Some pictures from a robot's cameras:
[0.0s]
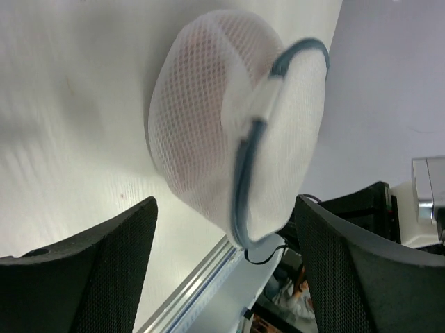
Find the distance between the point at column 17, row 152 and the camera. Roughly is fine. That's 141 mm.
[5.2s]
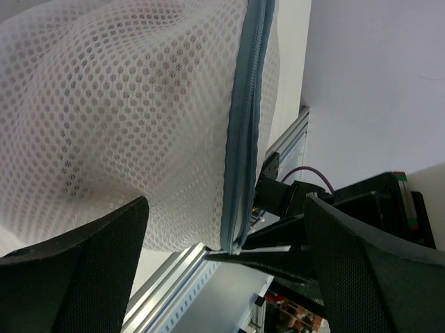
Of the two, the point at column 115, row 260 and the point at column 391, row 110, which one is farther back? The point at column 391, row 110, it's more distant.
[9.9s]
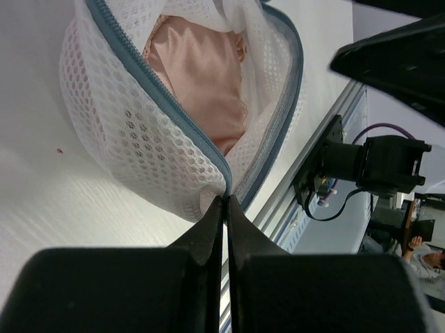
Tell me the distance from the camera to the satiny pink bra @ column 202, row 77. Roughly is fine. It's about 221 mm away.
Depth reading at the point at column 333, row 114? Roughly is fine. 512 mm from the camera.
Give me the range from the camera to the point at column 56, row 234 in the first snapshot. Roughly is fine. Around 180 mm.
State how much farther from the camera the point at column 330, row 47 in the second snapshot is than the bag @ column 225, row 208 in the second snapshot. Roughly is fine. 454 mm, approximately.
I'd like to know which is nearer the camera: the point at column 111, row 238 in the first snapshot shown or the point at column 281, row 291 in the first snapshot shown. Should be the point at column 111, row 238 in the first snapshot shown.
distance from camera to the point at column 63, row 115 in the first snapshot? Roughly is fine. Roughly 154 mm.
